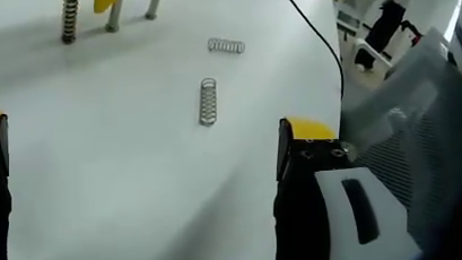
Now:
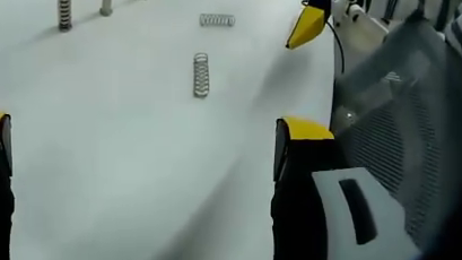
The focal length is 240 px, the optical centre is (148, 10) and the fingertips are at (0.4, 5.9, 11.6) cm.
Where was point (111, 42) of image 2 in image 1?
[116, 59]
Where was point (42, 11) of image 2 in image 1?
[46, 21]
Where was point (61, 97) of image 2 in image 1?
[58, 112]
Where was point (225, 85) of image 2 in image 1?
[232, 113]
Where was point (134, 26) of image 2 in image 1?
[141, 45]
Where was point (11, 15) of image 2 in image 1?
[13, 20]
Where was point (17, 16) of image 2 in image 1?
[19, 22]
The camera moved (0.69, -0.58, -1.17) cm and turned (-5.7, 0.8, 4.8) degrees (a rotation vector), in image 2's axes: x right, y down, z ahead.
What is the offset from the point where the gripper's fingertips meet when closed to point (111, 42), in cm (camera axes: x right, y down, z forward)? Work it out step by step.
Same point in image 1: (116, 59)
Lens distortion: small
Corrected for the turn = (116, 59) rotated by (5.7, -0.8, -4.8) degrees = (116, 37)
Disparity in x = 116 − 111 = 5 px, too small to triangulate
Estimated depth ≈ 26.3 cm
Right of the camera = (x − centre x) × depth ÷ focal length = (111 − 148) × 26.3 ÷ 240 = -4.1 cm
Down from the camera = (y − centre y) × depth ÷ focal length = (42 − 10) × 26.3 ÷ 240 = 3.5 cm
Offset = (right, down, depth) − fingertips = (-4.1, 3.5, 26.3) − (0.4, 5.9, 11.6) = (-4.5, -2.4, 14.7) cm
Is that point where the fingertips would close? no
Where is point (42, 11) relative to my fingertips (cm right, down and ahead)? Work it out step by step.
Same point in image 1: (46, 21)
Lens distortion: small
Corrected for the turn = (46, 21) rotated by (5.7, -0.8, -4.8) degrees = (42, 6)
Disparity in y = 6 − 11 = -5 px, too small to triangulate
Estimated depth ≈ 28.3 cm
Right of the camera ≈ -13.4 cm
Down from the camera ≈ 0.2 cm
Offset = (right, down, depth) − fingertips = (-13.4, 0.2, 28.3) − (0.4, 5.9, 11.6) = (-13.8, -5.7, 16.7) cm
Is that point where the fingertips would close? no
